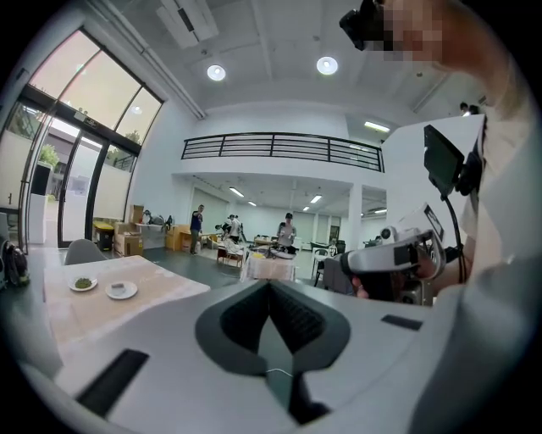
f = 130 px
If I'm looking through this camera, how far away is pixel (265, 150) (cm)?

314.5 centimetres

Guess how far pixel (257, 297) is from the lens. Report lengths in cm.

8.6 centimetres

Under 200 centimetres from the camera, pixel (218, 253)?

no

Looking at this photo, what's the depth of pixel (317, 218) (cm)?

529.3 centimetres

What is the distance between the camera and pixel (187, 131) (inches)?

136.6 inches

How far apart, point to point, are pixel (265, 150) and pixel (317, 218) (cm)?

355.2 centimetres

